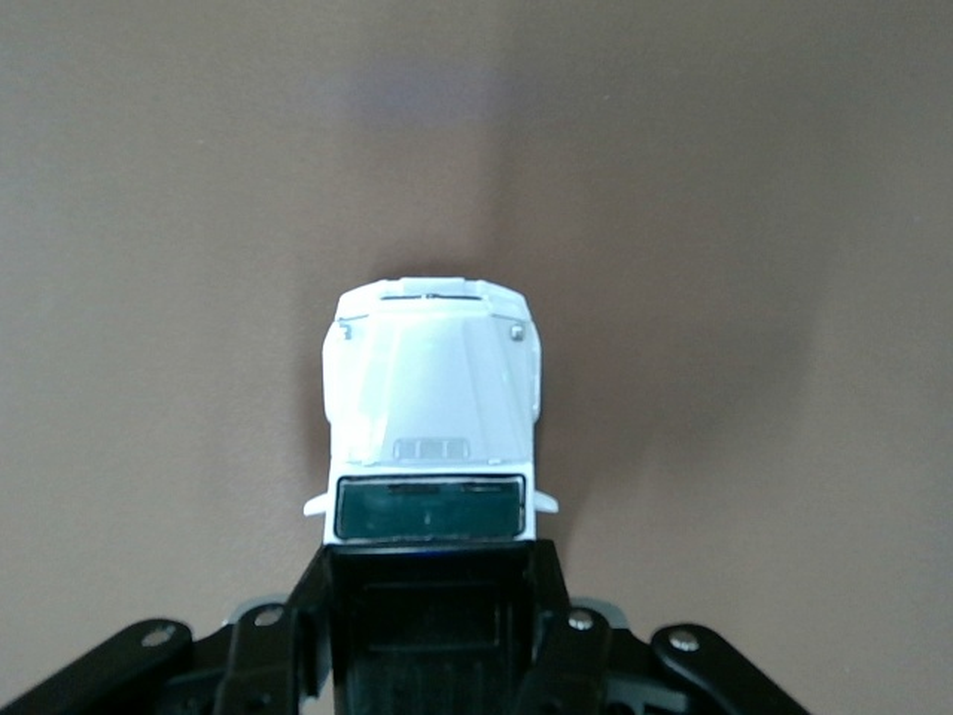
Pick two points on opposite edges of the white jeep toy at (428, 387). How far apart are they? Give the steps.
True size ≈ 6.1 cm
Edges: (426, 277), (431, 539)
Size in pixels = sqrt((431 - 426)^2 + (539 - 277)^2) = 262 px
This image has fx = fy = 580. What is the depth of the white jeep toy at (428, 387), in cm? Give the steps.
Distance = focal length * true size / size in pixels = 580 * 6.1 / 262 = 13.5 cm
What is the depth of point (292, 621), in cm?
11.3
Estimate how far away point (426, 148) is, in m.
0.151
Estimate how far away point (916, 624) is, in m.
0.182
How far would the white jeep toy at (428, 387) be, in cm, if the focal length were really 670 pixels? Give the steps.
Distance = focal length * true size / size in pixels = 670 * 6.1 / 262 = 15.6 cm
